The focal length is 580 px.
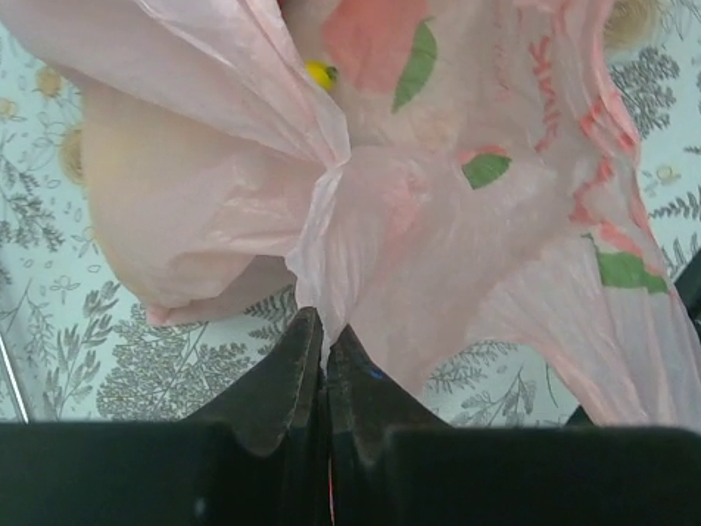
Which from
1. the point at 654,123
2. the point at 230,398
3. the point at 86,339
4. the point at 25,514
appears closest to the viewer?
the point at 25,514

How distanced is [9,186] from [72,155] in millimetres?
52

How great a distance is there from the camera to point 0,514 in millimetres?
30

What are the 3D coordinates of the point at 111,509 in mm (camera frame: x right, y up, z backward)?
(-13, -13, -30)

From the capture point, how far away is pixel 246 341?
1.169 ft

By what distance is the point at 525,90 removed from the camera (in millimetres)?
311

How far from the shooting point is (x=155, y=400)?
36.8 cm

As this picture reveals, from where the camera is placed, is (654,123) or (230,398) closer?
(230,398)

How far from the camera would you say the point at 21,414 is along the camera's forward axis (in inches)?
15.09

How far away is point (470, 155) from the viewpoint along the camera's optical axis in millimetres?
323

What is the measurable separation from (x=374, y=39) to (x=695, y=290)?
8.86 inches

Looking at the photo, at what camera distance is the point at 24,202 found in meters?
0.376

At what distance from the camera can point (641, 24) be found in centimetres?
31.1

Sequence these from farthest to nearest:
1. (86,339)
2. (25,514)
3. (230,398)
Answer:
(86,339)
(230,398)
(25,514)

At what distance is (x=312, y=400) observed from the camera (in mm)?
90

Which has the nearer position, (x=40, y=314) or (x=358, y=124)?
(x=358, y=124)

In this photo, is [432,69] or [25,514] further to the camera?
[432,69]

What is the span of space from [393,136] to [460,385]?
149 mm

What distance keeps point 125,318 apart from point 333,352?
0.966 ft

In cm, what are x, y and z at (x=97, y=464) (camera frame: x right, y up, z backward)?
(-1.4, -1.1, -3.2)

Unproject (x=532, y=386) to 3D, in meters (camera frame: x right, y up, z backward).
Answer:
(0.103, -0.070, -0.331)

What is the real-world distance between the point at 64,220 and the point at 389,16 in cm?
24.3
